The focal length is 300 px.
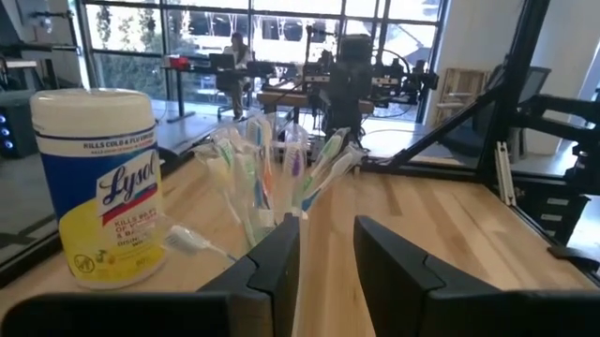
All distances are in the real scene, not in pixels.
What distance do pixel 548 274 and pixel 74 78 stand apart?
16.624 feet

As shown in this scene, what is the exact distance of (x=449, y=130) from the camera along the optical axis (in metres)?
0.703

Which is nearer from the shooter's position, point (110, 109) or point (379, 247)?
point (379, 247)

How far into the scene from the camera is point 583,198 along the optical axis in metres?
0.709

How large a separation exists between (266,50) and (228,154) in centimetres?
445.7

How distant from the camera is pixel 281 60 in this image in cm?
435.5

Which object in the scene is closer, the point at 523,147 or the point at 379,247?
the point at 379,247

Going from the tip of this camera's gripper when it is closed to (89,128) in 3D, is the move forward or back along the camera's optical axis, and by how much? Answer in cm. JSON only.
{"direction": "forward", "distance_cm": 16.8}

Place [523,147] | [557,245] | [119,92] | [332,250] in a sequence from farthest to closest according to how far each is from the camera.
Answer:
[523,147]
[557,245]
[332,250]
[119,92]

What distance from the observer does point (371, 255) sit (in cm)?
8.6

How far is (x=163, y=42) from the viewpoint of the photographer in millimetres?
4491

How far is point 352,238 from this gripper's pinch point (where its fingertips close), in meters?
0.385

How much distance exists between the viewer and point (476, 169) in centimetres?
74.0

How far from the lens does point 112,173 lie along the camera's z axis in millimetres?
299

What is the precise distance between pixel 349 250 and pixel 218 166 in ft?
0.872

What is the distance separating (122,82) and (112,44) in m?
0.563

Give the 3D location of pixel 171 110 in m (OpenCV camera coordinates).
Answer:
(-2.042, -0.944, 4.722)

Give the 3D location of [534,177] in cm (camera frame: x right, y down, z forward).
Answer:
(58.0, 1.5, 74.8)

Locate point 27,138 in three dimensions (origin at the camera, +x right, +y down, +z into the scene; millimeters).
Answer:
(-2629, -319, 2878)

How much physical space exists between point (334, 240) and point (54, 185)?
353mm

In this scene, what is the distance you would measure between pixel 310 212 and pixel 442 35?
4569 millimetres

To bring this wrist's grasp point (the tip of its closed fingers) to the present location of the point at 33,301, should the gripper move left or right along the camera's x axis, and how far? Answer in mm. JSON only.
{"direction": "left", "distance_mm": 41}

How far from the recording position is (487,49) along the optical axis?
3.963 meters

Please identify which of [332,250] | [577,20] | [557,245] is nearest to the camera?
[332,250]

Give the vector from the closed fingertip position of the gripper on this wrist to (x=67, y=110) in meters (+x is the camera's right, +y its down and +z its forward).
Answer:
(-0.220, -0.073, 0.159)

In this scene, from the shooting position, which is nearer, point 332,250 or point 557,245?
point 332,250

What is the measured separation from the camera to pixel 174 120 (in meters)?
4.479
